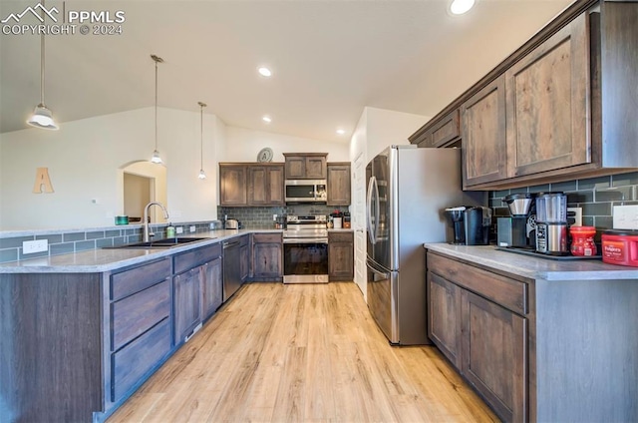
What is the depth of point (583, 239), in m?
1.36
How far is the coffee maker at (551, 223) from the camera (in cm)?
143.8
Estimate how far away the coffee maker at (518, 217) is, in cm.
173.2
